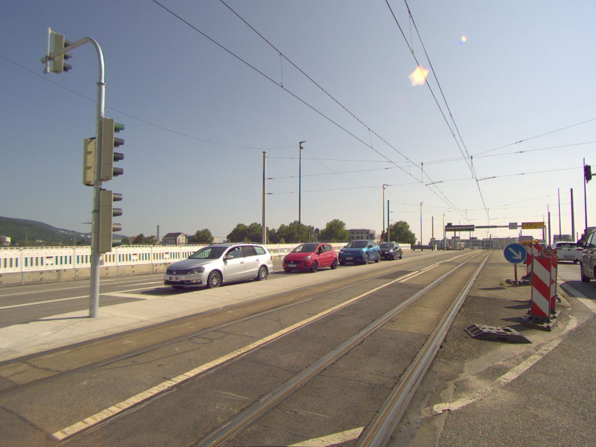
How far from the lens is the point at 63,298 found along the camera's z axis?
999cm

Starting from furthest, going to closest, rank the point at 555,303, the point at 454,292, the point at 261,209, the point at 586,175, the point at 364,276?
the point at 261,209 > the point at 586,175 > the point at 364,276 > the point at 454,292 > the point at 555,303

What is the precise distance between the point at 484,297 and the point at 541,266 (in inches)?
95.9

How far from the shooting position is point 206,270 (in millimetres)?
11185

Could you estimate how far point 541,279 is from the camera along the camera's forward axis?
6805mm

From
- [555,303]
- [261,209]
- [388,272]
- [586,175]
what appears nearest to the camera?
[555,303]

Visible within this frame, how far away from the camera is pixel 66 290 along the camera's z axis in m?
11.9

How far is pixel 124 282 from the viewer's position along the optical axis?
14.2 meters

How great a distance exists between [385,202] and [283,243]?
45.5m

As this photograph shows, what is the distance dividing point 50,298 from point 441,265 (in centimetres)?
1724

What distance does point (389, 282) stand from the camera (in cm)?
1202

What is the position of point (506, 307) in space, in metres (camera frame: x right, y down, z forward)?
(4.40, 1.71, 8.02)

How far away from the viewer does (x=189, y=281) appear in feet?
36.0

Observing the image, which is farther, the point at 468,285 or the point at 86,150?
the point at 468,285

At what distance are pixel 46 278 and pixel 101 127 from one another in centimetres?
1191

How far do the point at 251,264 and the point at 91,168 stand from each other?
7274 mm

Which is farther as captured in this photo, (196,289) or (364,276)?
(364,276)

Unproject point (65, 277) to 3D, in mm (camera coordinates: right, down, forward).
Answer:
(-10518, 2344, 16021)

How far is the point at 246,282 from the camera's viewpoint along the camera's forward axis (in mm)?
11846

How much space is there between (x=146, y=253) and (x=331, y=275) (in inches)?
442

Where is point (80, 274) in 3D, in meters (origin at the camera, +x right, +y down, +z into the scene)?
(-10.20, 2.30, 16.68)

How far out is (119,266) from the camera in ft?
60.6
